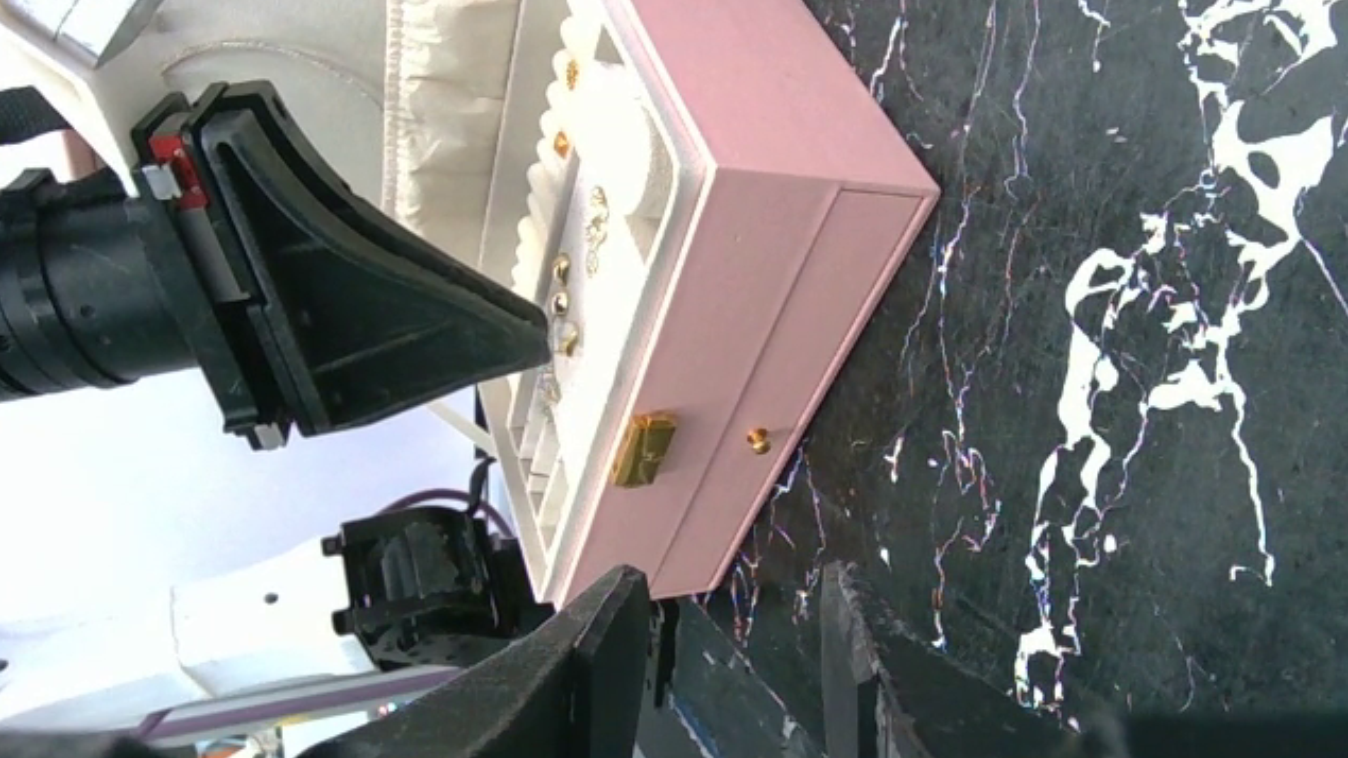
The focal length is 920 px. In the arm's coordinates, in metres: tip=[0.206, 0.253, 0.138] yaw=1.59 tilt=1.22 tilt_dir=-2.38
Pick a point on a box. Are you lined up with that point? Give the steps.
Box: pixel (767, 213)
Where the gripper would land if lowered straight down: (1218, 524)
Offset right in the image ≈ -0.104 m
Offset up in the image ≈ 0.079 m
Image right, in the arm's axes = (cos(yaw), sin(yaw)) = (cos(1.59), sin(1.59)) = (-0.019, 1.000)
Image up, in the arm's axes = (-sin(yaw), cos(yaw)) = (-1.000, -0.019)
Move = offset right × image right + offset up × image up = -0.104 × (-0.019, 1.000) + 0.079 × (-1.000, -0.019) = (-0.077, -0.106) m
Goal = tip + move = (0.206, 0.253) + (-0.077, -0.106) = (0.129, 0.147) m
Distance to move = √((-0.077)² + (-0.106)²) = 0.131 m
Lined up (within 0.02 m)? 0.131 ≥ 0.02, so no
